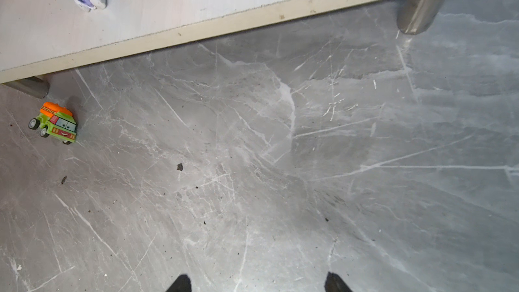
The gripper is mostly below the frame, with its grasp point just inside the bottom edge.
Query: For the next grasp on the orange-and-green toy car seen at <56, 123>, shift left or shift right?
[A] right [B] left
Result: B
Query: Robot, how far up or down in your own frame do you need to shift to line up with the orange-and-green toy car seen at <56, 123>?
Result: 0.4 inches up
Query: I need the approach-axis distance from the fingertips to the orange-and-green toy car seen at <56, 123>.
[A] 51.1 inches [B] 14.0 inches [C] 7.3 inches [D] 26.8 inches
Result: C
